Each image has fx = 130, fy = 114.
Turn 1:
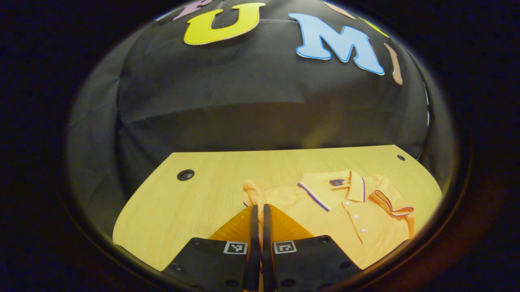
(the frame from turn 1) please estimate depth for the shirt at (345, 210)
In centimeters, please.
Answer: 17.9 cm
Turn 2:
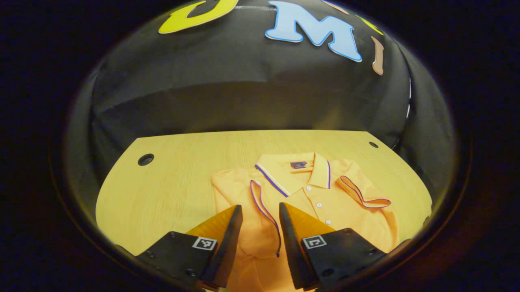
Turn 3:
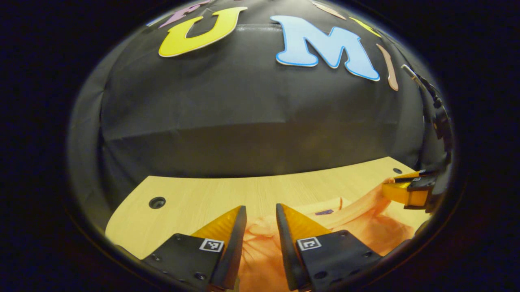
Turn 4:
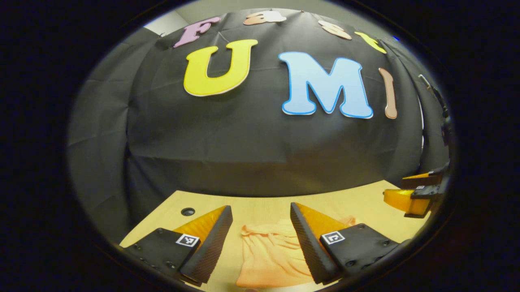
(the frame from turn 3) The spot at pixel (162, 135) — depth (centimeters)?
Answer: 32.4 cm
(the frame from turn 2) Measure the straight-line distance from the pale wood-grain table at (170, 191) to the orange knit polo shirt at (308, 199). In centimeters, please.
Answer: 25.1 cm
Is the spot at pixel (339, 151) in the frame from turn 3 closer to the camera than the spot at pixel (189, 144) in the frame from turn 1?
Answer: yes
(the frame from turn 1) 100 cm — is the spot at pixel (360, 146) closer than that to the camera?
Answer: yes
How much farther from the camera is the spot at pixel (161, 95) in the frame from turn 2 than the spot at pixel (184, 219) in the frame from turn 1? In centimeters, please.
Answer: 12.4 cm
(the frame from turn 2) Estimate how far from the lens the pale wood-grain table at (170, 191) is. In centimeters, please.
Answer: 18.9 cm
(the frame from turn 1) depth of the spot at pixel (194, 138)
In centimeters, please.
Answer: 44.3 cm
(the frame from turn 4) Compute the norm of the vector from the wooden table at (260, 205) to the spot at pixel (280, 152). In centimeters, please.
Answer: 23.9 cm
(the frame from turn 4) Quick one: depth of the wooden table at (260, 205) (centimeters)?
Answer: 44.7 cm
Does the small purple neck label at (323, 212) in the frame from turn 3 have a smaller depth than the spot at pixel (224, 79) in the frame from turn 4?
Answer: yes
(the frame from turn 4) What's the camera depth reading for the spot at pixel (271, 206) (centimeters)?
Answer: 43.7 cm
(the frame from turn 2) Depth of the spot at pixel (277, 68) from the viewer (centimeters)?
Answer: 31.9 cm
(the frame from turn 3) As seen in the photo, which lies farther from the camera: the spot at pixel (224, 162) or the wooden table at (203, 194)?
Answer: the spot at pixel (224, 162)
